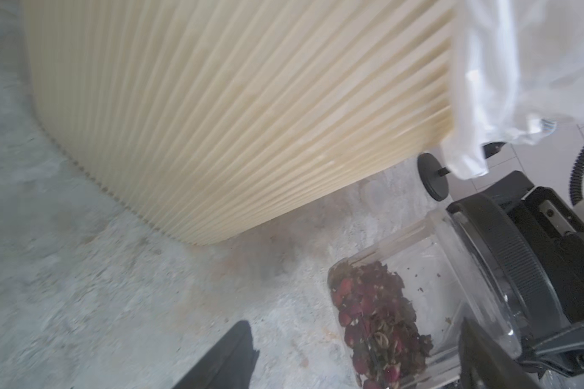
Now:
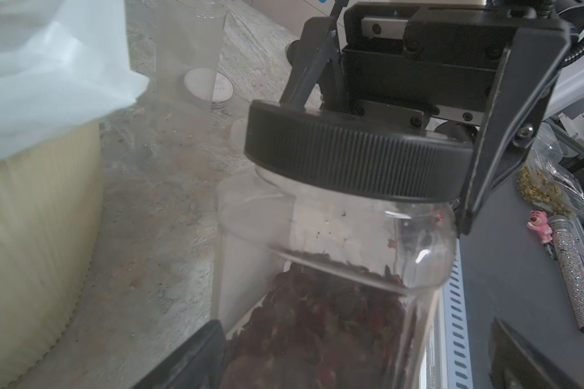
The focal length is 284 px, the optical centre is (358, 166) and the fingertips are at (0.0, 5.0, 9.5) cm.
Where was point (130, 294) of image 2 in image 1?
[266, 244]
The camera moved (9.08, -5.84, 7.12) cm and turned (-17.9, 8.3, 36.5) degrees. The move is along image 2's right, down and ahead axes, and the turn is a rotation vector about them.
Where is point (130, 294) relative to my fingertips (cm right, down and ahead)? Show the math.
Match in image 1: (266, 244)
Lens distortion: small
Corrected for the turn = (266, 244) rotated by (17.9, -8.3, -36.5) degrees = (266, 211)
Shift in x = 266 - 130 = 136 px
Pixels from centre = 266 - 358 = -92 px
Depth = (focal length · move right - pixels from centre · move ahead) / shift = (284 · 9.08 - (-92) · 7.12) / 136 = (2578.72 - (-655.04)) / 136 = 3233.76 / 136 = 23.8 cm
Right of the camera ≈ -19.0 cm
Down from the camera ≈ 10.0 cm
Offset = (right, down, depth) - fingertips = (-19.0, 10.0, 23.8) - (0.0, 5.0, 9.5) = (-19.0, 5.0, 14.3) cm
If I closed now, would that point be between the fingertips? no
